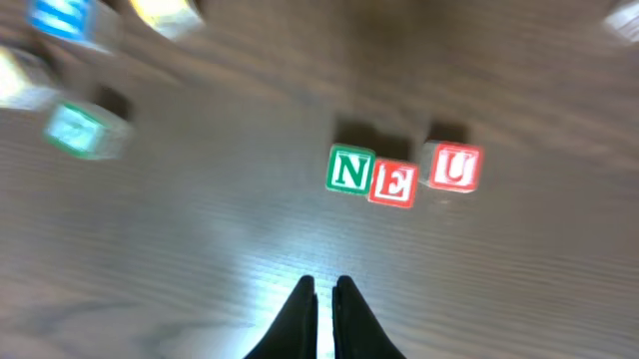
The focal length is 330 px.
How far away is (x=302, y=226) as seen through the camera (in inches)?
10.07

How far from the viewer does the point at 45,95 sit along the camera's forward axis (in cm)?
23.6

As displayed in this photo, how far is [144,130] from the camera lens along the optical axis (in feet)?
0.808

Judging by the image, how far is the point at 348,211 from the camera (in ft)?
0.833

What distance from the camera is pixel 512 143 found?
9.69 inches

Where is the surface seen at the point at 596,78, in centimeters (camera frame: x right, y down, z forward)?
(20.4, -7.6, 23.9)

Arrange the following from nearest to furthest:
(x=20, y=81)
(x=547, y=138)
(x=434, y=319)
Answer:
(x=20, y=81), (x=547, y=138), (x=434, y=319)

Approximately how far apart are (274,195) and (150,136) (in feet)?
0.344

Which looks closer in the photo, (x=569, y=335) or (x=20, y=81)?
(x=20, y=81)

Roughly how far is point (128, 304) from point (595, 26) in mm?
420

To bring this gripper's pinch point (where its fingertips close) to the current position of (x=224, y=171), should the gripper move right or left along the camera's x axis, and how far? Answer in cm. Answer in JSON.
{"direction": "left", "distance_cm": 7.5}

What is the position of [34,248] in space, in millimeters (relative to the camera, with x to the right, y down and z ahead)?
(-232, 56, 259)

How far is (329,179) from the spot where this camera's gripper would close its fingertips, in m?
0.129

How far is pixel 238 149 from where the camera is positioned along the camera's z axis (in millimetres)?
248

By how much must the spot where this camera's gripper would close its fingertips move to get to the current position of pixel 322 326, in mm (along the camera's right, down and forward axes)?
(2, 87, 170)

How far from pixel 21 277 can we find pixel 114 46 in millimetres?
202

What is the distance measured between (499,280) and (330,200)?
0.499ft

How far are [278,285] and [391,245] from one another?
9.7 centimetres

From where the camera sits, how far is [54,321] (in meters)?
0.267

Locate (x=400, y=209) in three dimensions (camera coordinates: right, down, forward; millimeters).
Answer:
(61, 24, 254)

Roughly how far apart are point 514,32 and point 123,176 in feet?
1.032

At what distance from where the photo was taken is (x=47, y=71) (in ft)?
0.780

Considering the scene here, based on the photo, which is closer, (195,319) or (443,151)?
(443,151)

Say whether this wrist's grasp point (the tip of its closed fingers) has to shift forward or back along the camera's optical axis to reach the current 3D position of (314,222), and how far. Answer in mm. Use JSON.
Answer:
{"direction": "forward", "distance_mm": 160}

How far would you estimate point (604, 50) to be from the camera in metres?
0.237

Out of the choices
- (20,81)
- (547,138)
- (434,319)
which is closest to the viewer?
(20,81)

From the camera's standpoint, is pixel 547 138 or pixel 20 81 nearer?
pixel 20 81
